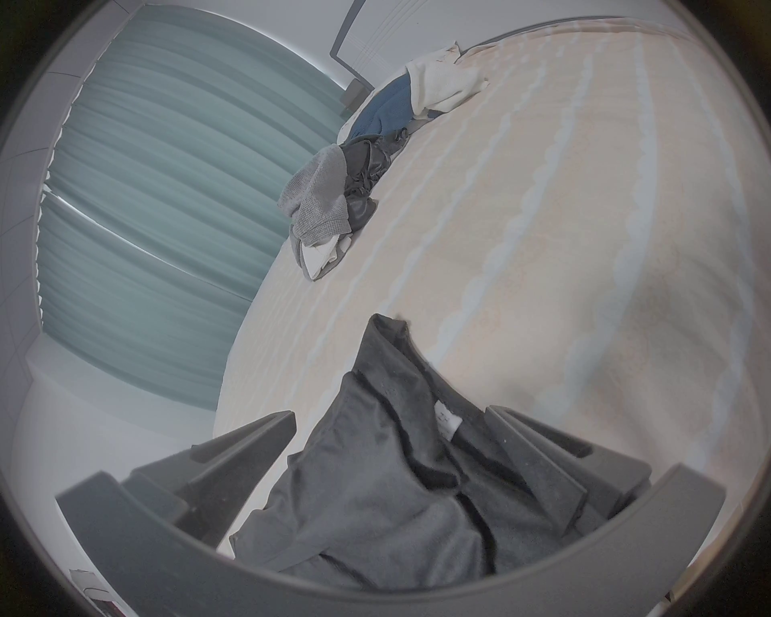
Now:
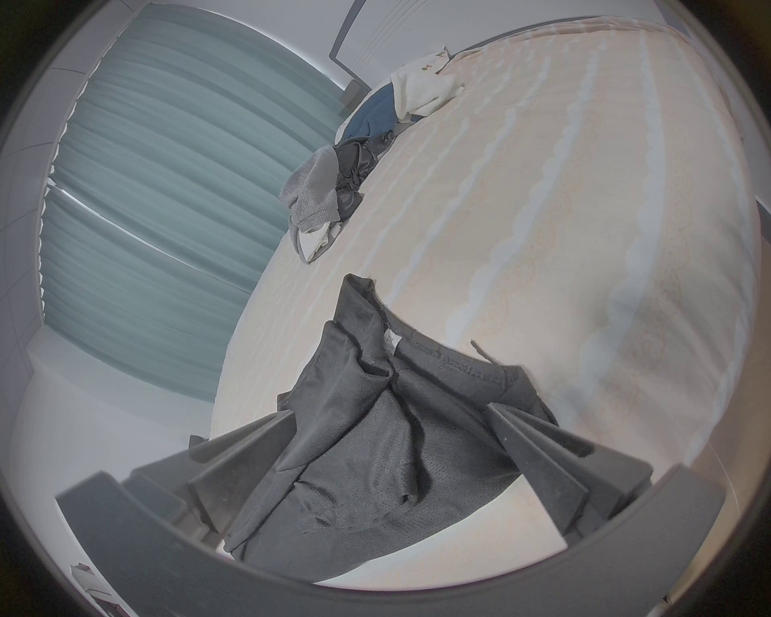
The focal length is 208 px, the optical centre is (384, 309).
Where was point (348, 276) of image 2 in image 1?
[375, 318]
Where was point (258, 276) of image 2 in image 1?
[258, 284]
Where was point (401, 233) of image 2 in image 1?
[442, 258]
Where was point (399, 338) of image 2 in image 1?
[459, 419]
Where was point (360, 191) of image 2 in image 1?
[373, 196]
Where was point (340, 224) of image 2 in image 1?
[350, 237]
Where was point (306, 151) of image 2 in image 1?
[307, 154]
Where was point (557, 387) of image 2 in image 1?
moved
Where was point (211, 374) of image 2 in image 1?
[211, 383]
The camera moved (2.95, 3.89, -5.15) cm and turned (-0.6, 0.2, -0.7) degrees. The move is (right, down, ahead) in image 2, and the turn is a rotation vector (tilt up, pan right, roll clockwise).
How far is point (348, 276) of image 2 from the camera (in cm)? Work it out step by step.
Match in image 1: (375, 318)
Lens distortion: small
Corrected for the turn = (375, 318) rotated by (0.6, -0.2, 0.7) degrees = (374, 316)
Parallax in y = 316 − 276 = 40 px
Pixels from centre = 316 − 309 = 7 px
Depth = (focal length × move down − pixels from centre × move ahead) ÷ parallax = (208 × 3.89 − 7 × (-5.15)) ÷ 40 = (809.12 − (-36.05)) ÷ 40 = 845.17 ÷ 40 = 21.1 cm
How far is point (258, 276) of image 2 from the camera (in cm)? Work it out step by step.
Match in image 1: (258, 284)
Lens distortion: too large to triangulate
Estimated depth ≈ 152.7 cm
